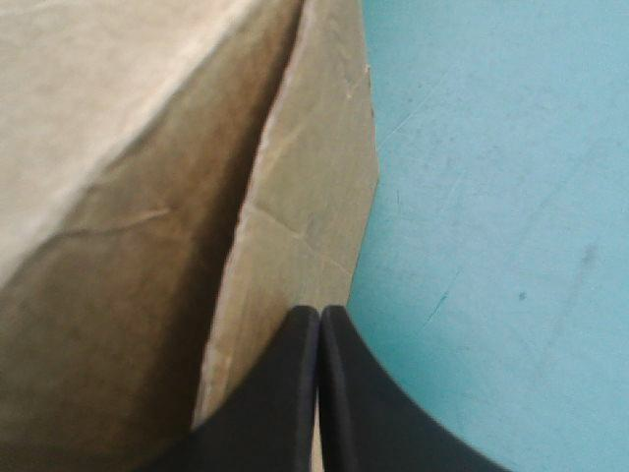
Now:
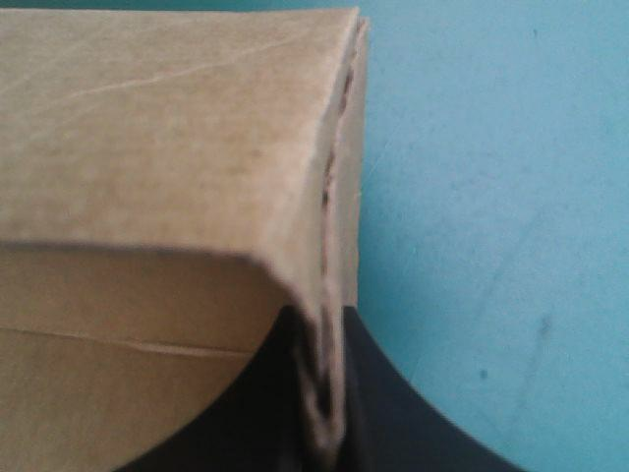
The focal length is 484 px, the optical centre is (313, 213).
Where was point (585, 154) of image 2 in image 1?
out of view
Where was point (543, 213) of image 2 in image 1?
[595, 148]
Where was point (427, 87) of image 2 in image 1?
[491, 24]
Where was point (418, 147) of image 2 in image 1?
[477, 77]
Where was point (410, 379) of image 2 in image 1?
[446, 293]
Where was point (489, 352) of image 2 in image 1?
[530, 275]
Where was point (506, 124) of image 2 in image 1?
[565, 63]
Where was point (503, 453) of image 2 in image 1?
[535, 377]
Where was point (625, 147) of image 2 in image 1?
out of view
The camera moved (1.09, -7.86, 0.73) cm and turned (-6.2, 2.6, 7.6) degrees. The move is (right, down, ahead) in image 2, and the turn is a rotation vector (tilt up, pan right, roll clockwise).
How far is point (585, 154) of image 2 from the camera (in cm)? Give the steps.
Same point in image 1: out of view, so can't triangulate
Depth: about 24.4 cm
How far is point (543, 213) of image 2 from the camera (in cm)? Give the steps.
Same point in image 1: (595, 148)
Lens distortion: small
Corrected for the turn = (595, 148) rotated by (6.2, -2.6, -7.6) degrees = (558, 60)
Shift in y = 60 - 213 = -153 px
Pixels from centre = 60 - 213 = -153 px
Depth = (focal length * move down - pixels from centre * move ahead) / shift = (484 * (-7.86) - (-153) * 0.73) / (-153) = (-3804.24 - (-111.69)) / (-153) = -3692.55 / (-153) = 24.1 cm
